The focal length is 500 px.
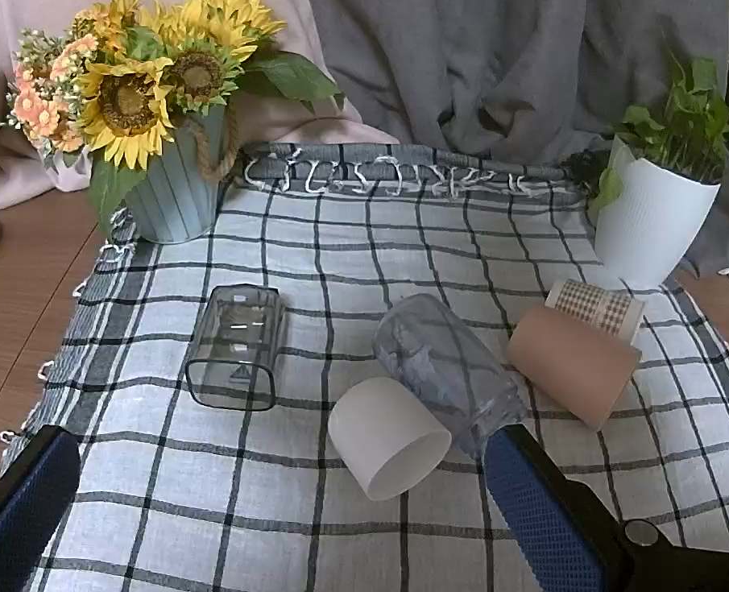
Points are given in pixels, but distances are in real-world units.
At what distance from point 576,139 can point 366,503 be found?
1.860ft

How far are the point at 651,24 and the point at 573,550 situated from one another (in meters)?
0.613

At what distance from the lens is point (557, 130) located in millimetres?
575

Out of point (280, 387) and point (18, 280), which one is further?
point (18, 280)

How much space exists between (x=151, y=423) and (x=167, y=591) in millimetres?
136

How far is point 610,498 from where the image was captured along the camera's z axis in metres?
0.332

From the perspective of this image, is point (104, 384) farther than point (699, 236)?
No

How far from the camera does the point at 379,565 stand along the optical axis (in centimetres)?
28.8

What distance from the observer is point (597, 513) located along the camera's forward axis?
0.254 feet

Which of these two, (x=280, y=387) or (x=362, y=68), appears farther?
(x=362, y=68)

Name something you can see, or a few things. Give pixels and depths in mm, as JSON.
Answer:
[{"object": "tan cup", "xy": [573, 366], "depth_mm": 362}, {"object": "white cup", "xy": [388, 439], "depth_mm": 295}, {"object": "sunflower pot", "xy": [174, 193], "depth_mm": 470}, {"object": "white plant pot", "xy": [654, 217], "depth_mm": 465}, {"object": "checked cloth", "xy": [254, 556], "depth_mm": 284}, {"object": "checked paper cup", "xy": [598, 306], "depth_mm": 412}]

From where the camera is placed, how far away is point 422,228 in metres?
0.573

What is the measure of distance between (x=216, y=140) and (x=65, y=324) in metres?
0.239

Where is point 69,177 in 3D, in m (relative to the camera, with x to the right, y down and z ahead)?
(-0.413, -0.171, 0.599)

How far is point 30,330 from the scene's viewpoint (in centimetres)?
40.7

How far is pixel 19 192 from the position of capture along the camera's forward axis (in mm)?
578

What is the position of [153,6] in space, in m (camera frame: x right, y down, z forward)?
(-0.228, -0.333, 0.458)

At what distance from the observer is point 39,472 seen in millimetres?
75
